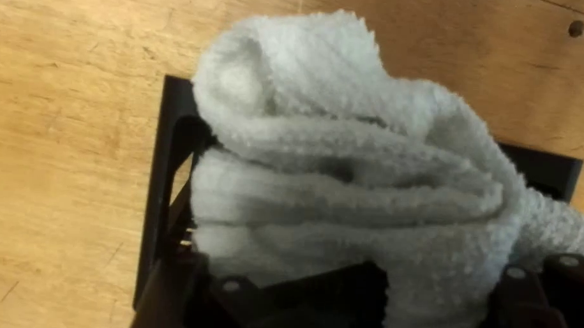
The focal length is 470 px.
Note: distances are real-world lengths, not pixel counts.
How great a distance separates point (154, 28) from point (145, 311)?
195mm

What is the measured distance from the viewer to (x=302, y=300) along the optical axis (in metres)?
0.112

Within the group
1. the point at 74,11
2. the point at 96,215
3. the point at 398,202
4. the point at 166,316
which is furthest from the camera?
the point at 96,215

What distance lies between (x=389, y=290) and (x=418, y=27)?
19.0 centimetres

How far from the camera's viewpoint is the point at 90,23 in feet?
0.843

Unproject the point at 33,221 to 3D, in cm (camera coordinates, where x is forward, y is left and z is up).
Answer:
(27.4, 15.3, -3.4)

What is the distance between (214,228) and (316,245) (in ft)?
0.096

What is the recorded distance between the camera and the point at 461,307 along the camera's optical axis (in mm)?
101

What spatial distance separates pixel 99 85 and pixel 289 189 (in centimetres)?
18.0

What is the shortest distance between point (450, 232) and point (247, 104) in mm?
64

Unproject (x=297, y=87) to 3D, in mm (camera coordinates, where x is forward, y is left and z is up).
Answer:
(128, -1, 21)

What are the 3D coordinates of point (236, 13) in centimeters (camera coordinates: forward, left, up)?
(26.1, 3.1, 8.3)

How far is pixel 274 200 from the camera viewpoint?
127 mm

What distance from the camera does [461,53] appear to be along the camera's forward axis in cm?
27.4

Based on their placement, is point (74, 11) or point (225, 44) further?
point (74, 11)

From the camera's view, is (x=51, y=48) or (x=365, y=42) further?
(x=51, y=48)

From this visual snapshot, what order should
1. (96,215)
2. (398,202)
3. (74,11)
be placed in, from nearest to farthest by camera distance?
(398,202) < (74,11) < (96,215)

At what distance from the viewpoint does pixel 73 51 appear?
10.19 inches

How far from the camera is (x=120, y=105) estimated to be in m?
0.266

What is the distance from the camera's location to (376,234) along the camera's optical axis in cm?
12.5

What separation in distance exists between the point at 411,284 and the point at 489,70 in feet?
0.644

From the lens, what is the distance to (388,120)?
12.9 cm

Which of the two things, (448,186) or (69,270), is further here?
(69,270)
